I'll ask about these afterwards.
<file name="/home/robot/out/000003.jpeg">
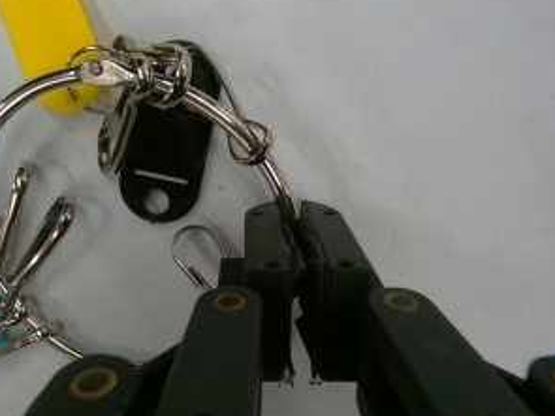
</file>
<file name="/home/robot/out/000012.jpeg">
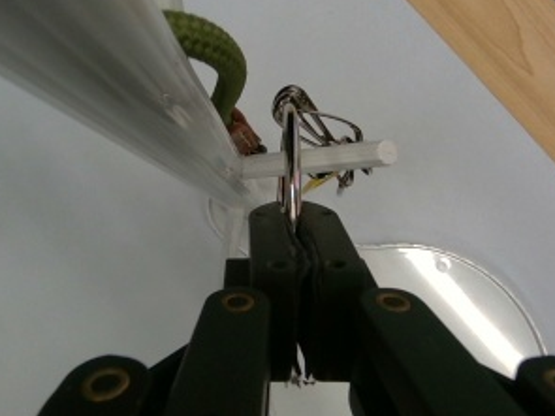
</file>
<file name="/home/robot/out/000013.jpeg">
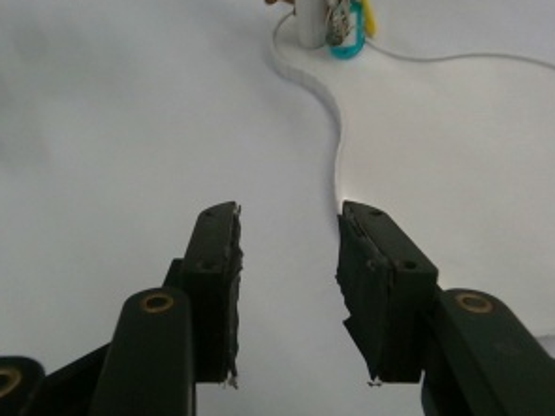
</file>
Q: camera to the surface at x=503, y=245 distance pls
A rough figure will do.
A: ~218 mm
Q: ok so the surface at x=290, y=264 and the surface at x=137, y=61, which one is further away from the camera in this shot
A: The surface at x=137, y=61
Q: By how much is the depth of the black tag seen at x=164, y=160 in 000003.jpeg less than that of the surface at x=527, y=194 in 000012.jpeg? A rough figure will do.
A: 161 mm
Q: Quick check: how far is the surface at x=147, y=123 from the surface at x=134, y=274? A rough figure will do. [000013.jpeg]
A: ~109 mm
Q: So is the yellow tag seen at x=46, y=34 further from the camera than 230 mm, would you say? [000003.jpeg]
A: No
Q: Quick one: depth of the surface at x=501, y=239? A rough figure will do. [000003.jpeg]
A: ~112 mm
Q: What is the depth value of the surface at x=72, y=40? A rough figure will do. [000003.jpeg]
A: ~104 mm
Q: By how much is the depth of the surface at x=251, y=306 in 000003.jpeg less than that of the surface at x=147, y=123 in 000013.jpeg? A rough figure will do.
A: 221 mm
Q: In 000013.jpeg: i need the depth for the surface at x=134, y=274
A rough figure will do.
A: ~248 mm
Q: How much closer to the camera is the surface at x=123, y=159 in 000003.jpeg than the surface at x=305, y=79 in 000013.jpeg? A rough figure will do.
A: 169 mm
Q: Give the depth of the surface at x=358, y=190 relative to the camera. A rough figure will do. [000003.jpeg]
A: ~112 mm
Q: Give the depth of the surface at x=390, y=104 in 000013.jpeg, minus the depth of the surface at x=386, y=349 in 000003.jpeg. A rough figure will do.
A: 193 mm
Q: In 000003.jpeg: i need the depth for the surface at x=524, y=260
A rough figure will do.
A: ~112 mm
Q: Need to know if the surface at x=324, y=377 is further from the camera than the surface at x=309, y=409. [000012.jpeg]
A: No
